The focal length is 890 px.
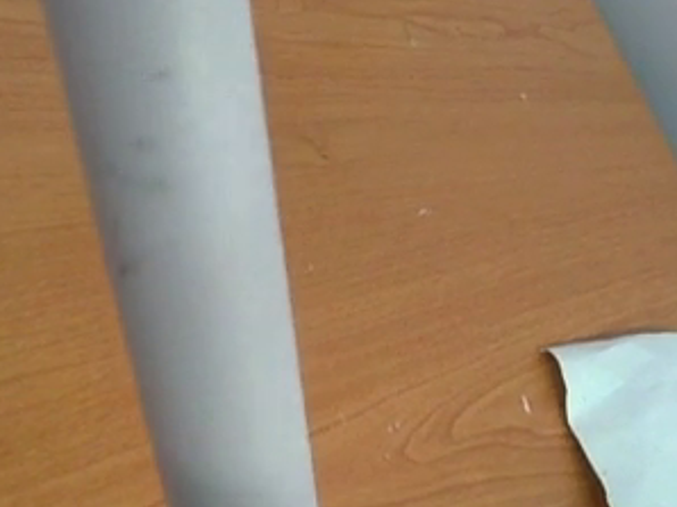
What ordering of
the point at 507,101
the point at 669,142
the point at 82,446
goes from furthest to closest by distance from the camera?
the point at 669,142
the point at 507,101
the point at 82,446

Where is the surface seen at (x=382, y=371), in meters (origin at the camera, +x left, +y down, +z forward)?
(-0.015, 0.043, 0.322)

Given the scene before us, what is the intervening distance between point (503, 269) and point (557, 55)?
0.596ft

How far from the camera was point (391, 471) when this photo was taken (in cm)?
30.3

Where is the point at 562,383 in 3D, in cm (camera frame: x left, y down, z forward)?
(-9.5, 5.6, 38.9)

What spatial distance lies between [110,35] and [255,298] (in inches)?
0.86

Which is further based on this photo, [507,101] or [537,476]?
[507,101]

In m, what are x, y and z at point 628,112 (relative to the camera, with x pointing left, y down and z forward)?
(-0.170, -0.082, 0.555)

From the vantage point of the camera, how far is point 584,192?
47.6 centimetres

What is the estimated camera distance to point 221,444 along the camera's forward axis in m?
0.070

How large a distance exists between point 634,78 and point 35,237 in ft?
1.440

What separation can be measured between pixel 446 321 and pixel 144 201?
0.991 ft

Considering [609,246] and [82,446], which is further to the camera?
[609,246]

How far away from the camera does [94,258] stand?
26.3cm

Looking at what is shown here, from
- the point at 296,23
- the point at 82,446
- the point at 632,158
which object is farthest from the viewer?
the point at 632,158

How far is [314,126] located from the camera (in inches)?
14.14

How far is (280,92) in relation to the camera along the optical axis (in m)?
0.355

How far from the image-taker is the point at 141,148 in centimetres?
6.0

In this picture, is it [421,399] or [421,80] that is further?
[421,80]

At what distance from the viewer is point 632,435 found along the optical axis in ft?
1.297

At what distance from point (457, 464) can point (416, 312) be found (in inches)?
2.37

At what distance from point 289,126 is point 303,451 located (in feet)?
0.924

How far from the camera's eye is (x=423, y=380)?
0.334m
